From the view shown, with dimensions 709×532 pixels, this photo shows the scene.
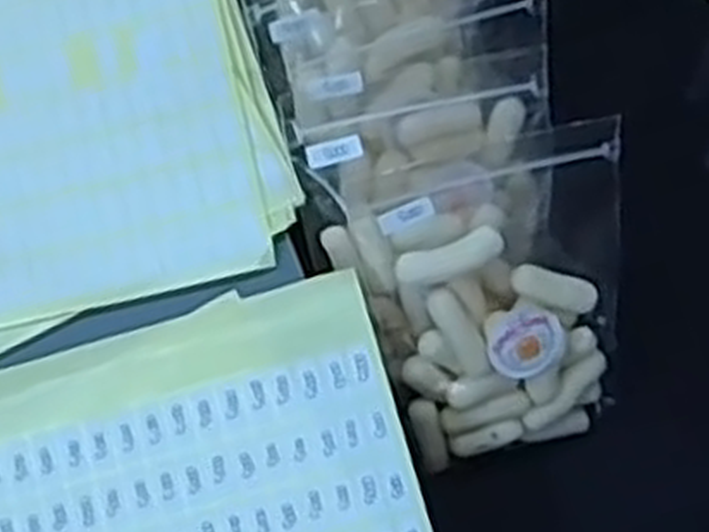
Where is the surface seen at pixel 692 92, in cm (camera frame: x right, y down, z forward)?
(15.6, -8.0, 54.1)

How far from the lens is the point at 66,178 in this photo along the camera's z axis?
1.511 ft

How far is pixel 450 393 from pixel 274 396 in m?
0.073

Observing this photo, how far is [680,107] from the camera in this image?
542mm

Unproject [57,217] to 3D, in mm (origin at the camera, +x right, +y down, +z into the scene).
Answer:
(-115, -18, 456)

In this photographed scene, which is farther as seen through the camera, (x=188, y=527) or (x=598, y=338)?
(x=598, y=338)

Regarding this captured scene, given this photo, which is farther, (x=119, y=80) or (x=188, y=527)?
(x=119, y=80)

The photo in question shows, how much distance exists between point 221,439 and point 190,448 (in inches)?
0.46

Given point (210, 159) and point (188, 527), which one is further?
point (210, 159)

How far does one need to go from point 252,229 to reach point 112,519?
11.9 centimetres

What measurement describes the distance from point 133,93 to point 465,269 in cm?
15.1

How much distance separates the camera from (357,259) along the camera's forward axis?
0.452 metres

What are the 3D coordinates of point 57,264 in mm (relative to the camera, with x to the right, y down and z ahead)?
(-114, 0, 449)

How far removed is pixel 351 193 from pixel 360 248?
22 mm

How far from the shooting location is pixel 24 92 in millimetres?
475

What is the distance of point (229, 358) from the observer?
43.2 cm

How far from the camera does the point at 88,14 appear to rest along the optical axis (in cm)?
48.6

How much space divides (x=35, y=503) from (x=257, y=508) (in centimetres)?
8.1

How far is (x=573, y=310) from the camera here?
451 millimetres

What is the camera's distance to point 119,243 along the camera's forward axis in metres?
0.450

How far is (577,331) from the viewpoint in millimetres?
460
